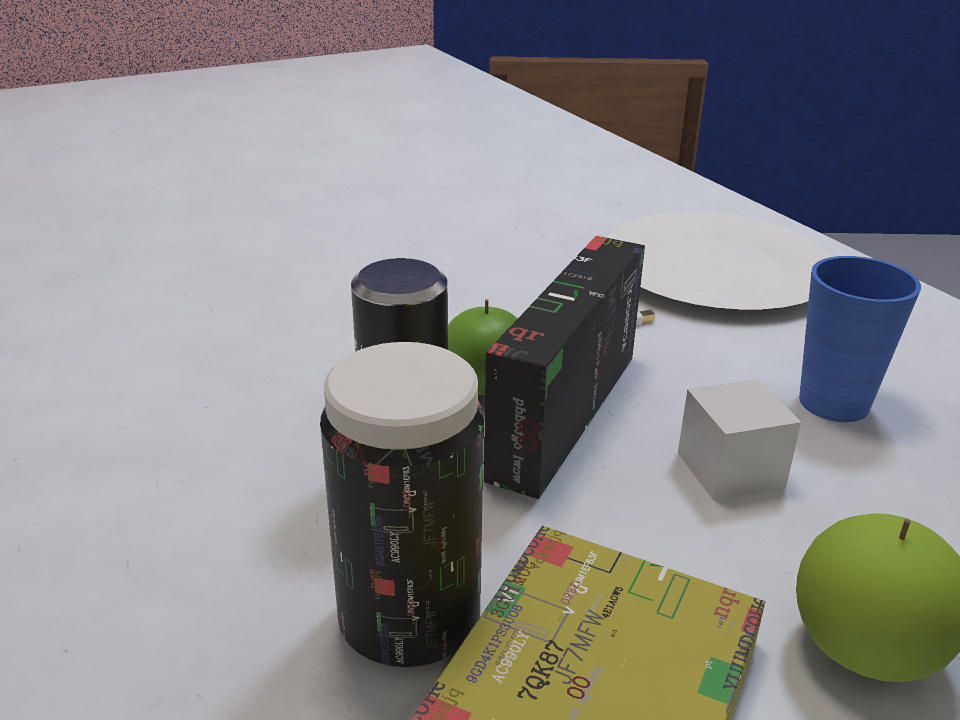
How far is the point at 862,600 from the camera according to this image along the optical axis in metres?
0.414

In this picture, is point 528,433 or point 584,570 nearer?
point 584,570

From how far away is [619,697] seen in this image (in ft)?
1.314

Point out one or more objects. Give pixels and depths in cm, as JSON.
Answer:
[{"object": "box", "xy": [559, 365], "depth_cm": 53.1}, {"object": "block", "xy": [737, 438], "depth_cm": 53.9}]

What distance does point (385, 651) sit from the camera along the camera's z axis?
0.439m

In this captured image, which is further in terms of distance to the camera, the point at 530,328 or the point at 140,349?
the point at 140,349

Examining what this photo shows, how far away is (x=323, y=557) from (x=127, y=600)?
0.102m

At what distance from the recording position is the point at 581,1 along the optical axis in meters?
2.847

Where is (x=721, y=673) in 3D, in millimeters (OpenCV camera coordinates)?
(107, 138, 412)

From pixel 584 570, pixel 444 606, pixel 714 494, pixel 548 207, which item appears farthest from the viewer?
pixel 548 207

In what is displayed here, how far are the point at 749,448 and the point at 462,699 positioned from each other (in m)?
0.240

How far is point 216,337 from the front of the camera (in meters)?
0.719

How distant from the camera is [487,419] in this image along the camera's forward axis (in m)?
0.546

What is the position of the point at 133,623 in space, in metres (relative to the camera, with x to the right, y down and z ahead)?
(-0.175, 0.133, 0.471)

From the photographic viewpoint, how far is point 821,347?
24.07 inches

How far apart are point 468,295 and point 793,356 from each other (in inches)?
10.40

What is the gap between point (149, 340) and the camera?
714 millimetres

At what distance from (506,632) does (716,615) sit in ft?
0.329
